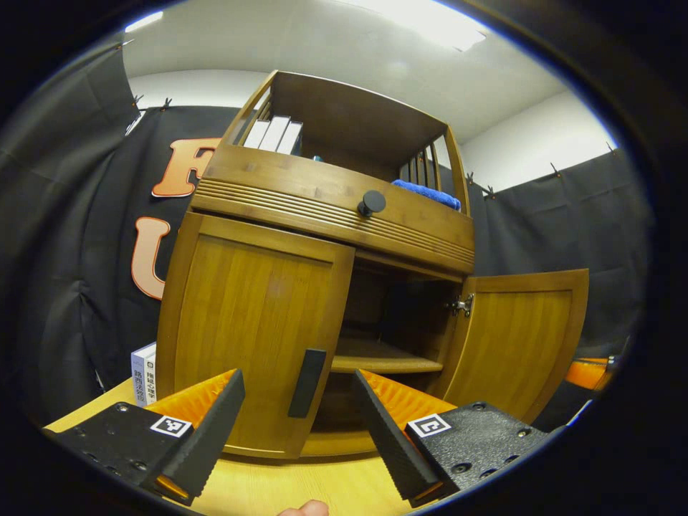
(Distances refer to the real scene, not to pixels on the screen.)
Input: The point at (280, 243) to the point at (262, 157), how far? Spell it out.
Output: seven inches
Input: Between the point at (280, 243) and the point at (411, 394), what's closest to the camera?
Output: the point at (411, 394)
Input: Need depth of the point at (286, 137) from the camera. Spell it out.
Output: eighteen inches
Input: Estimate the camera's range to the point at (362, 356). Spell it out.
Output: eighteen inches
